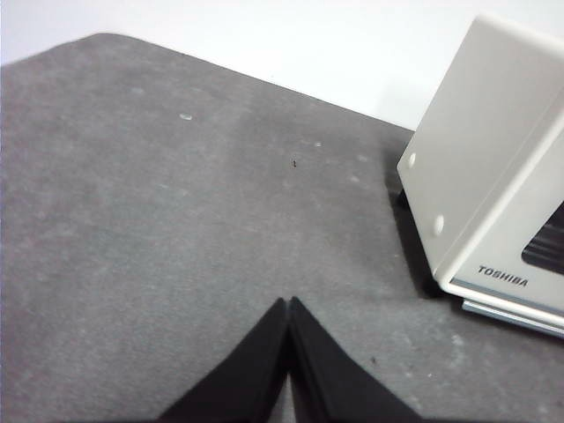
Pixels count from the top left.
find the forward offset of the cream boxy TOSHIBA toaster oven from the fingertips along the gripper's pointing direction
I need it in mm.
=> 189 millimeters
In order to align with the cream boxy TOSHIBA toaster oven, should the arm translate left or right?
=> right
